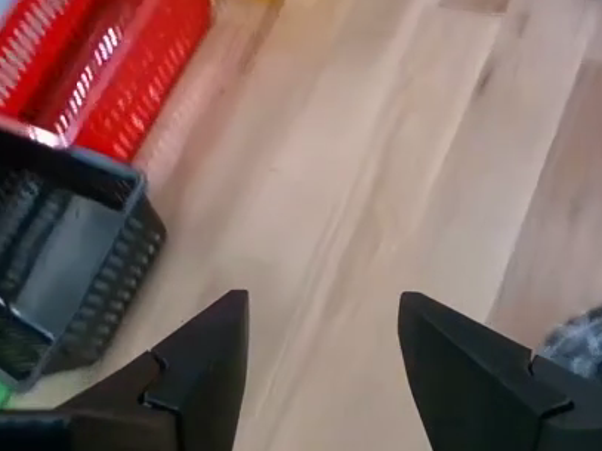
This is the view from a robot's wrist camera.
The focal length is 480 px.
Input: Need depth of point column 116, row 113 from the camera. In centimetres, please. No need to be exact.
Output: Approximately 27 cm.
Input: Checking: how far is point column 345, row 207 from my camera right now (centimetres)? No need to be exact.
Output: It's about 25 cm away.
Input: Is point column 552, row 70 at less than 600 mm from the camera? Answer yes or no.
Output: yes
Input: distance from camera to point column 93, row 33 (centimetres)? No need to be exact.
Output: Point column 93, row 33 sits about 35 cm away.
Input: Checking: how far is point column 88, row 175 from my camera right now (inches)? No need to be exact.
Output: Maybe 10 in.
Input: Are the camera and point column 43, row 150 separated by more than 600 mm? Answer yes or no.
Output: no
